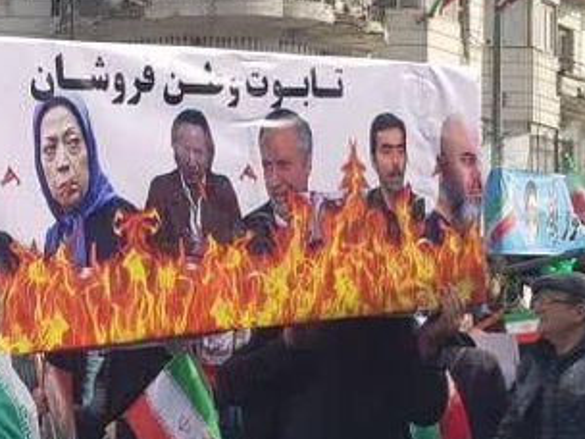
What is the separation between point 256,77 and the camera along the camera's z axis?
5865mm

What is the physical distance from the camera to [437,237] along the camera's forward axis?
247 inches

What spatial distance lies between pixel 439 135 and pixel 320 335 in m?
1.19

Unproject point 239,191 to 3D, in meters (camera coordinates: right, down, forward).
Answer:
(-0.18, -0.10, 5.73)

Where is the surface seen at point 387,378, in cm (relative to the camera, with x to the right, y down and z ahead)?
(31, 52, 547)

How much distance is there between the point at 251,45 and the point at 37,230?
27.4 m

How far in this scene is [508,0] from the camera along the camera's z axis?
1182 inches

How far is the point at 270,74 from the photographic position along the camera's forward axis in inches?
232

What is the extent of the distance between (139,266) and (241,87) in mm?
863

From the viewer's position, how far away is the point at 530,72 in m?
42.0

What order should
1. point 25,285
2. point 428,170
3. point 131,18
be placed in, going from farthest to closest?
point 131,18, point 428,170, point 25,285

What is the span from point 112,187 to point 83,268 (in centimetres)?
33

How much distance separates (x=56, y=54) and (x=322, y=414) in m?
1.43

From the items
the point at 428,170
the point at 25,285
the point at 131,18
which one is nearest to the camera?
the point at 25,285

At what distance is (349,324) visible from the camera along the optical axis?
567 centimetres

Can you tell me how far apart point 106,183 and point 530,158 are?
123ft

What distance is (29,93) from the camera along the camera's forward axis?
17.0 feet

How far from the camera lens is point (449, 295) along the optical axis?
5.90 metres

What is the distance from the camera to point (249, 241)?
5.66 meters

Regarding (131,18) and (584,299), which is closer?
(584,299)

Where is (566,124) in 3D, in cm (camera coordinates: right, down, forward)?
(746, -263, 4697)

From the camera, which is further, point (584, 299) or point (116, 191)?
point (584, 299)

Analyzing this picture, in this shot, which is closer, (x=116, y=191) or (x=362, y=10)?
(x=116, y=191)
